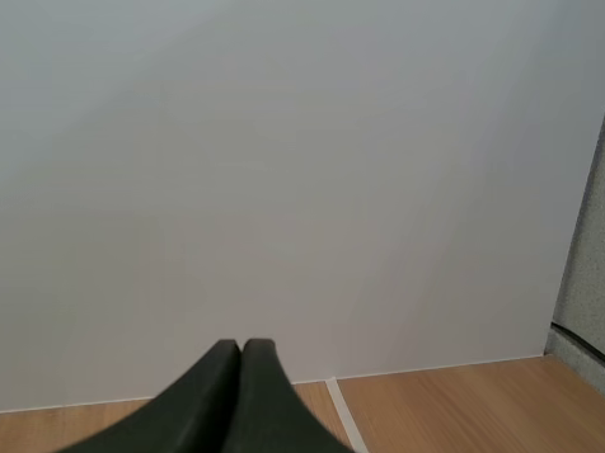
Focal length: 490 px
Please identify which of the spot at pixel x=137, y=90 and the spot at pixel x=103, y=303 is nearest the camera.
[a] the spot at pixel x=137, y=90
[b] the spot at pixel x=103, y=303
[a]

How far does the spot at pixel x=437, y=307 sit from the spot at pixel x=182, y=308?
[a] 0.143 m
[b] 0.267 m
[b]

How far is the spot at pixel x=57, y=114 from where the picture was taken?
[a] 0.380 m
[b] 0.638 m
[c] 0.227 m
[a]

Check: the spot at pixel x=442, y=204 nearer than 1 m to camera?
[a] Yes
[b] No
[a]

